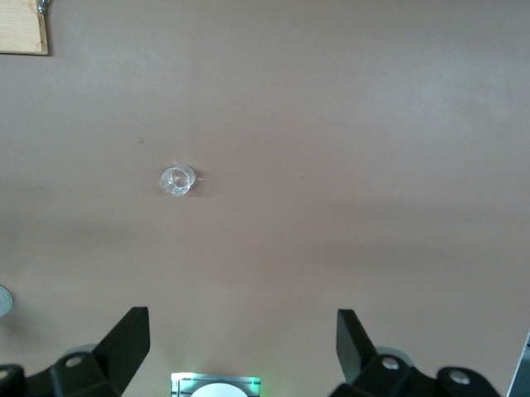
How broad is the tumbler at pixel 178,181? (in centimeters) 6.5 cm.
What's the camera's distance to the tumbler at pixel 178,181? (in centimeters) 59.4 cm.
